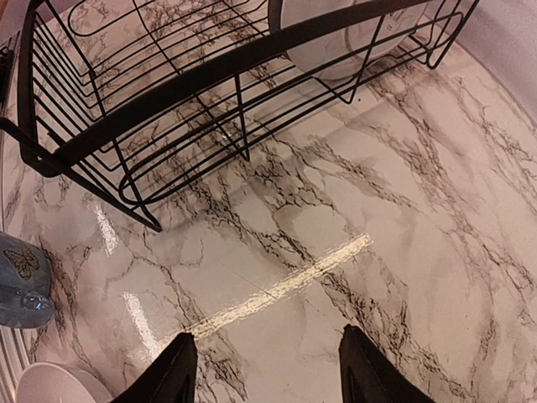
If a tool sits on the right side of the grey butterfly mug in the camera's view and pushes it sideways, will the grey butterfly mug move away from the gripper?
Yes.

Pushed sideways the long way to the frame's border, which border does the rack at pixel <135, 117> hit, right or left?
Right.

